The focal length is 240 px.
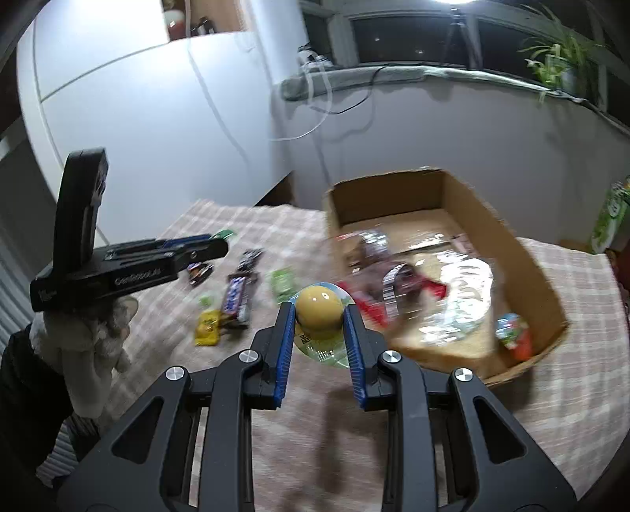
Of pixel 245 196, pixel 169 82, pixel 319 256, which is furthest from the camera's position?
pixel 245 196

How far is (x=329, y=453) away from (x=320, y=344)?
104 millimetres

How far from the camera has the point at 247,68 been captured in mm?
524

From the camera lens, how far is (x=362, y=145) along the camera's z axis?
2.139 ft

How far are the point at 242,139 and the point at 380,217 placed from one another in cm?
47.3

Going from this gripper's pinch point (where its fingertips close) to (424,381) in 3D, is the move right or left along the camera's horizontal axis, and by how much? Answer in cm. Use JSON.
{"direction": "right", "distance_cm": 3.5}

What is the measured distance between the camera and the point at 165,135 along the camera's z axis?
1.293ft

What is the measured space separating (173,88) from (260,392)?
1.871ft

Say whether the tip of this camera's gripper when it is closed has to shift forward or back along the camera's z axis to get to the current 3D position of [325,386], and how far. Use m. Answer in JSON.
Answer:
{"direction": "forward", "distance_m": 0.050}

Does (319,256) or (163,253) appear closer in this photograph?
(163,253)

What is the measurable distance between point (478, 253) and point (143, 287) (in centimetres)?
31.9

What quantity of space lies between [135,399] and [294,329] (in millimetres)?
244

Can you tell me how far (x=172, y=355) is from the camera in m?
0.218

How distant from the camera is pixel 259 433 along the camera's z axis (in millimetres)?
152

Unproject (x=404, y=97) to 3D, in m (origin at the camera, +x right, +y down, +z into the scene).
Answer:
(0.223, -0.385, 0.501)

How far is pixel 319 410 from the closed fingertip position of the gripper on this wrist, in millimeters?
98

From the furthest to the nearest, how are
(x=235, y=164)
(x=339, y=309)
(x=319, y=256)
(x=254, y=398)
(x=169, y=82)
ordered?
(x=235, y=164), (x=169, y=82), (x=319, y=256), (x=339, y=309), (x=254, y=398)

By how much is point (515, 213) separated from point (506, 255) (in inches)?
21.42

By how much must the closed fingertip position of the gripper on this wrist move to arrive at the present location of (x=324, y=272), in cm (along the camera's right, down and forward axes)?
(0.8, -1.0, 14.5)

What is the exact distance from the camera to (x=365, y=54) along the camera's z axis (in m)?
1.016

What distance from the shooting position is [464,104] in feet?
1.428

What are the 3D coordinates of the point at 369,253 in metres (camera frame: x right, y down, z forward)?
(0.052, 0.004, 0.232)

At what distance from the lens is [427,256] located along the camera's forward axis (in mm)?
212

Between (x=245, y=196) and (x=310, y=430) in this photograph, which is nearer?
(x=310, y=430)

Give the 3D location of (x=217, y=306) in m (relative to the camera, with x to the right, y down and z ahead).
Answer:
(-0.117, 0.068, 0.266)

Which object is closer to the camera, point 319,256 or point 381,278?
point 381,278

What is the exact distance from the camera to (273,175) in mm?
742
